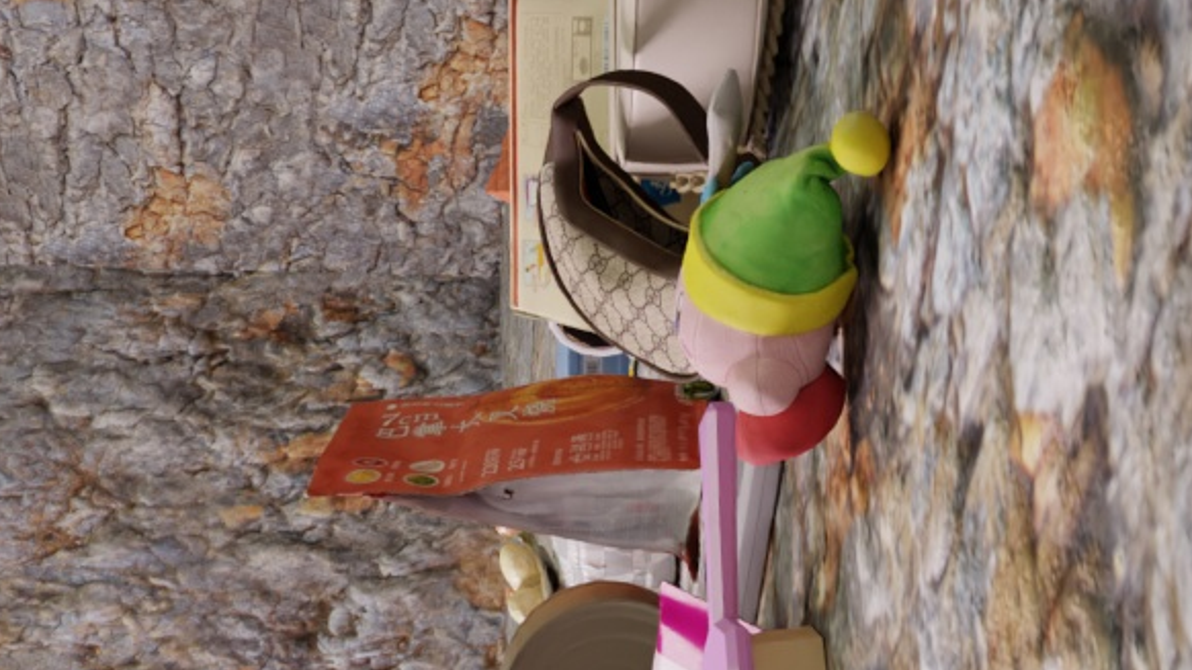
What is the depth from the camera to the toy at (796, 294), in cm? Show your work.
Opposite edges: (841, 119), (776, 464)
Real size across the view ≈ 14.1 cm
Apparent size = √((841 - 776)² + (464 - 119)²) = 351 px
Focal length ≈ 1880 px
Distance = focal length × real size / apparent size = 1880 × 14.1 / 351 = 75.5 cm
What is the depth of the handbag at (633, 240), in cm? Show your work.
Opposite edges: (650, 71), (633, 359)
Real size across the view ≈ 13.6 cm
Apparent size = √((650 - 633)² + (359 - 71)²) = 289 px
Distance = focal length × real size / apparent size = 1880 × 13.6 / 289 = 88.5 cm
